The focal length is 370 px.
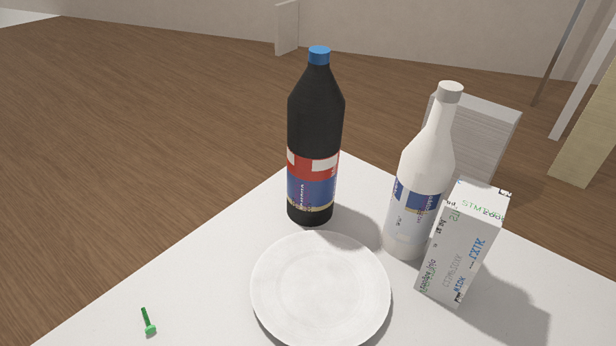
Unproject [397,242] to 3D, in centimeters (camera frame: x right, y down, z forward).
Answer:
(14.6, 11.4, 60.5)

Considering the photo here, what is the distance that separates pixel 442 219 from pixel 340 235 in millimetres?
204

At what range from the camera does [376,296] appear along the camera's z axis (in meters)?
0.555

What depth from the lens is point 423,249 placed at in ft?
2.063

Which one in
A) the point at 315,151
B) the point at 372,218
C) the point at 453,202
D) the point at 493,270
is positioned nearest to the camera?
the point at 453,202

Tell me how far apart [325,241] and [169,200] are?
149.1 cm

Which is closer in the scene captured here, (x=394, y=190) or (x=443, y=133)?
(x=443, y=133)

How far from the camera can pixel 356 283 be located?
0.580m

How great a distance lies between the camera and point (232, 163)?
2.181 m

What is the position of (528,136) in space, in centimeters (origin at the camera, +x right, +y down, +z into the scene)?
(150.2, -24.6, 253.2)

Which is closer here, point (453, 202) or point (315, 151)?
point (453, 202)

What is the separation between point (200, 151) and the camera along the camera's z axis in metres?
2.256

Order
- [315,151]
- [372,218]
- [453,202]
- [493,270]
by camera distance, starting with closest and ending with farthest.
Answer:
[453,202] → [315,151] → [493,270] → [372,218]

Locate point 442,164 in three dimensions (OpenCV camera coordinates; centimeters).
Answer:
(18.2, -1.2, 50.2)

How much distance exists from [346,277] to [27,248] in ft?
5.552

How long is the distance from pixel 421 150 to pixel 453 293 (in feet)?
0.712

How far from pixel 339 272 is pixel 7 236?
180.8cm

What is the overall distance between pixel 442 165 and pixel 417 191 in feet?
0.173

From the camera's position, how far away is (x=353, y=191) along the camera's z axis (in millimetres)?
751

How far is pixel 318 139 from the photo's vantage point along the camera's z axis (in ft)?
1.807

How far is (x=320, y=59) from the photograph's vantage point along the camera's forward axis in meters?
0.502

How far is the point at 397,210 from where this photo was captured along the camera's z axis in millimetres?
574

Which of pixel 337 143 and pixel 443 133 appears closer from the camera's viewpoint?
pixel 443 133
